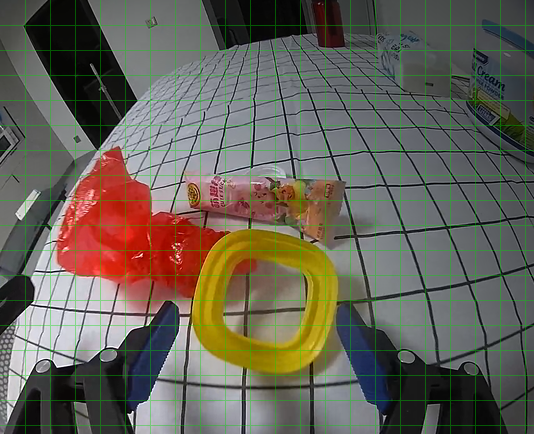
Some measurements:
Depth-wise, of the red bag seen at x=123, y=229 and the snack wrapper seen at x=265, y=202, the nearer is the red bag.
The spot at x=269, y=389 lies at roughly 11.2 centimetres from the camera.
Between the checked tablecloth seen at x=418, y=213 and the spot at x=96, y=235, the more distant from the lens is the checked tablecloth seen at x=418, y=213.
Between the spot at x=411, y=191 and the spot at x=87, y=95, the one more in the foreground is the spot at x=411, y=191.
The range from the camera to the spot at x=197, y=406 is 11.0 centimetres.
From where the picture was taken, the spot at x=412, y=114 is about 25.9 centimetres away.
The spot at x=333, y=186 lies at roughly 14.8 centimetres from the camera.
